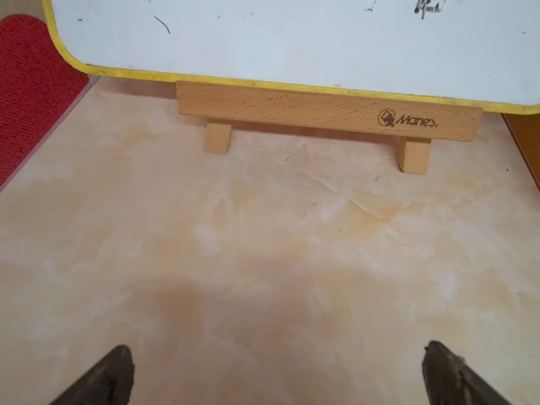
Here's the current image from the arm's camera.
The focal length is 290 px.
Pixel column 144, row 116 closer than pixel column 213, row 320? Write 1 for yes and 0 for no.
0
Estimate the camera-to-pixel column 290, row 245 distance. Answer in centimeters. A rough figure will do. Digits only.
19
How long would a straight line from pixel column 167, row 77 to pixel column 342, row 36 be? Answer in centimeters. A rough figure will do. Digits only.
12
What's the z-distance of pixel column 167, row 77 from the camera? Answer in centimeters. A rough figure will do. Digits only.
20
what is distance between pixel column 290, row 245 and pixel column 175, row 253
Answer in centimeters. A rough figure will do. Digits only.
7
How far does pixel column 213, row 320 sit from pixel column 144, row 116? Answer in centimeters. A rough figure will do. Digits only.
18
